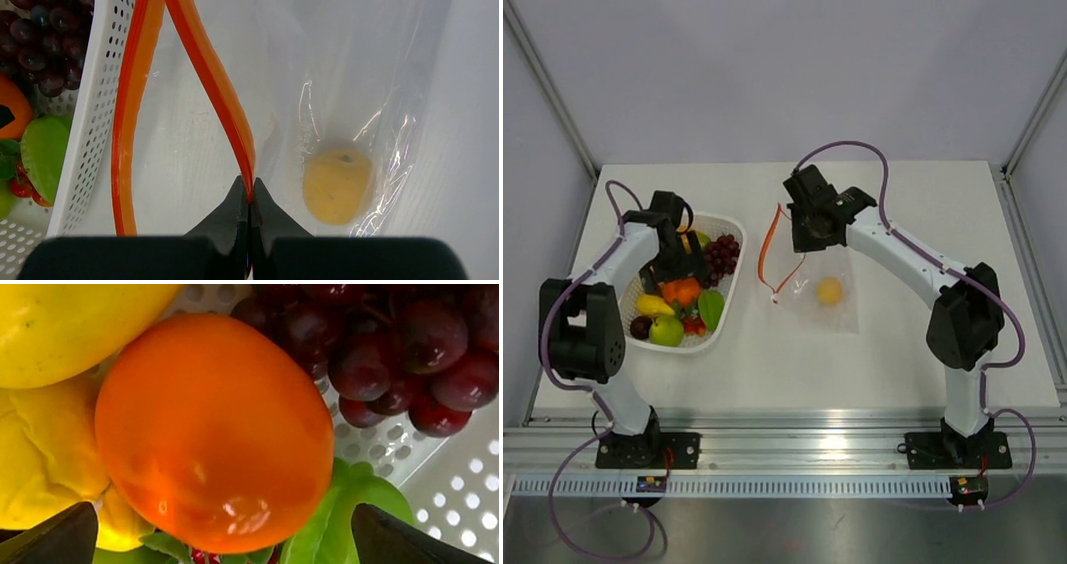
<question>how far do I still have to push forward to be even with the orange fruit at 207,431</question>
<answer>1 centimeter</answer>
<question>pointing line of jaws within 5.1 centimeters of the orange fruit at 207,431</question>
<answer>yes</answer>
